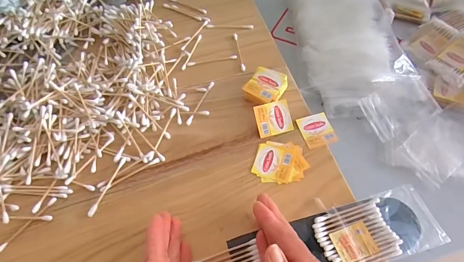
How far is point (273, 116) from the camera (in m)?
0.38
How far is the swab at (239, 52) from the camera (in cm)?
45.3
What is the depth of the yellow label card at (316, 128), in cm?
38.4
